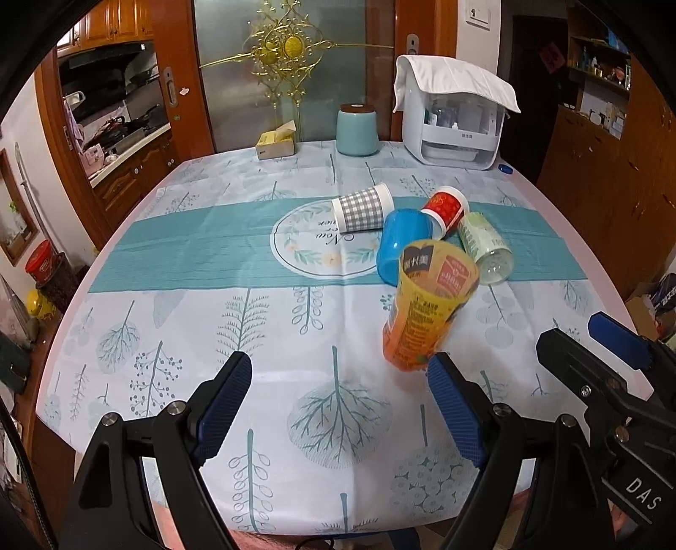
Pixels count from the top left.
(1) From the camera's point of view, which is nearer: point (508, 436) or point (266, 346)?
Solution: point (508, 436)
(2) From the camera's point of view, which is nearer: point (235, 118) or point (530, 386)?
Solution: point (530, 386)
(3) From the camera's point of view, which is nearer: point (544, 404) or point (484, 130)?
Solution: point (544, 404)
(4) Please tell me the depth of point (482, 318) as seen from the camera. Answer in cm. Number only.
Solution: 29.5
(5) Find the real distance, not the image one, between point (482, 318) and point (530, 386). Answer in cm. Number only.
Solution: 11.1
(6) what is distance between point (544, 404) and point (508, 436)
Answer in cm. Number only.
Solution: 26.3
